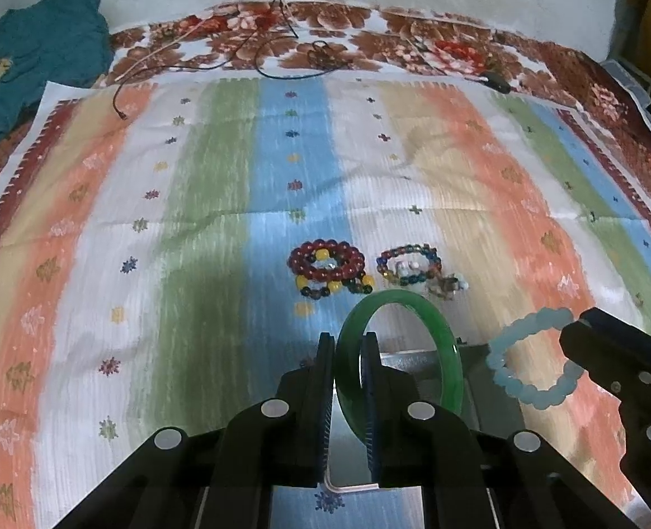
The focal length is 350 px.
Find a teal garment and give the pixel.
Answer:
(45, 49)

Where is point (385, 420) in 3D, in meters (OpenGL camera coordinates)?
(0.014, -0.038, -0.077)

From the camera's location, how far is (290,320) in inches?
12.37

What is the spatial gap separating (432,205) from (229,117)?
349mm

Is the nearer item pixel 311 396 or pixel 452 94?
pixel 311 396

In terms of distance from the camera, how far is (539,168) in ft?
1.643

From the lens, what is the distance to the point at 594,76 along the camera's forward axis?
2.432 feet

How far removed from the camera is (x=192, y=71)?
0.613 m

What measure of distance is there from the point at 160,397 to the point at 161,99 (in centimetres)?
53.7

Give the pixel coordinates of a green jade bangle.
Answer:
(444, 340)

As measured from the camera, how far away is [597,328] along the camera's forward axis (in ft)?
0.361

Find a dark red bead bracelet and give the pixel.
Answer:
[327,259]

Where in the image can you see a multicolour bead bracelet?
(411, 264)

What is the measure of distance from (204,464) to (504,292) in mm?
358

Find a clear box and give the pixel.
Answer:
[495,396]

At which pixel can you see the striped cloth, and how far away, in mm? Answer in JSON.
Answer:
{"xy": [173, 284], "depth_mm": 323}

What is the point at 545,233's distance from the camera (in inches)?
15.85

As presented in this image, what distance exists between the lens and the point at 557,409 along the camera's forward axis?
26.1 centimetres

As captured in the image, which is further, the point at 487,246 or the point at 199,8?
the point at 199,8

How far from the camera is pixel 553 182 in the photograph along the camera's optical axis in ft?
1.582

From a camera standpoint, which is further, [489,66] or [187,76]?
[489,66]

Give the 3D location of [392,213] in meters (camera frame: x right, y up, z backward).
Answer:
(0.080, 0.061, -0.400)

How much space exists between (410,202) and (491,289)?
0.479 feet
